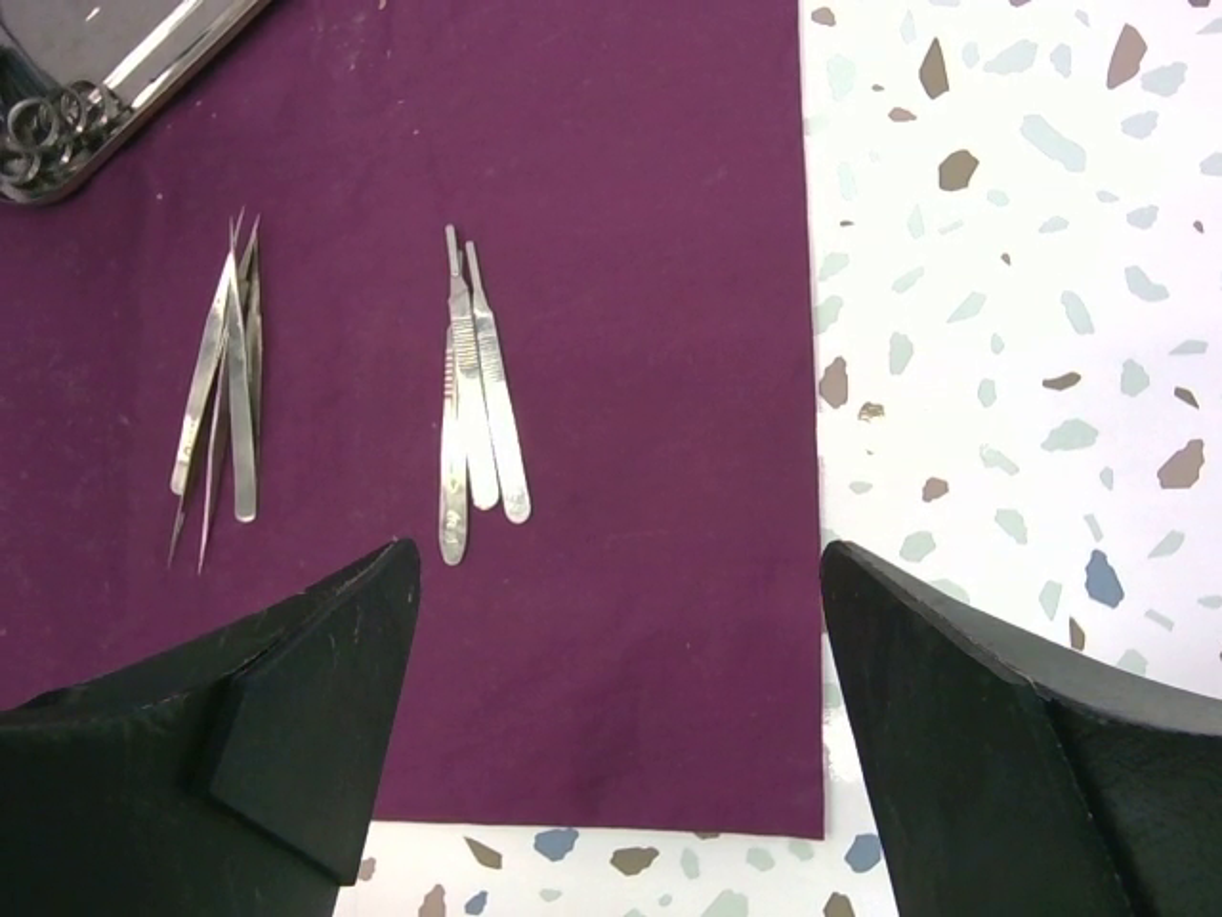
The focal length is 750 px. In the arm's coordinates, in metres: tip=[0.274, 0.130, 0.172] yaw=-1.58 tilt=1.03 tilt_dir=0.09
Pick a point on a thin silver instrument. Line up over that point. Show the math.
Thin silver instrument: pixel (506, 449)
Where the gripper would land: (687, 571)
Error right in the image ~ -0.074 m
Error up in the image ~ 0.051 m
Image right, in the arm's axes = (cos(yaw), sin(yaw)) = (cos(-1.58), sin(-1.58)) = (-0.009, -1.000)
Image up, in the arm's axes = (-sin(yaw), cos(yaw)) = (1.000, -0.009)
Move = error right * image right + error up * image up = -0.074 * (-0.009, -1.000) + 0.051 * (1.000, -0.009) = (0.052, 0.074) m
Goal = tip + move = (0.274, 0.130) + (0.052, 0.074) = (0.326, 0.204) m
Length of the move = sqrt(0.052**2 + 0.074**2) = 0.090 m
Lined up already (within 0.02 m)? 0.090 >= 0.02, so no
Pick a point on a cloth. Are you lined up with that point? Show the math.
Cloth: pixel (613, 673)
Where the gripper would land: (687, 571)
Error right in the image ~ -0.030 m
Error up in the image ~ -0.040 m
Image right, in the arm's axes = (cos(yaw), sin(yaw)) = (cos(-1.58), sin(-1.58)) = (-0.009, -1.000)
Image up, in the arm's axes = (-sin(yaw), cos(yaw)) = (1.000, -0.009)
Move = error right * image right + error up * image up = -0.030 * (-0.009, -1.000) + (-0.040) * (1.000, -0.009) = (-0.040, 0.030) m
Goal = tip + move = (0.274, 0.130) + (-0.040, 0.030) = (0.234, 0.160) m
Length of the move = sqrt((-0.040)**2 + 0.030**2) = 0.050 m
Lined up (within 0.02 m)? 0.050 >= 0.02, so no
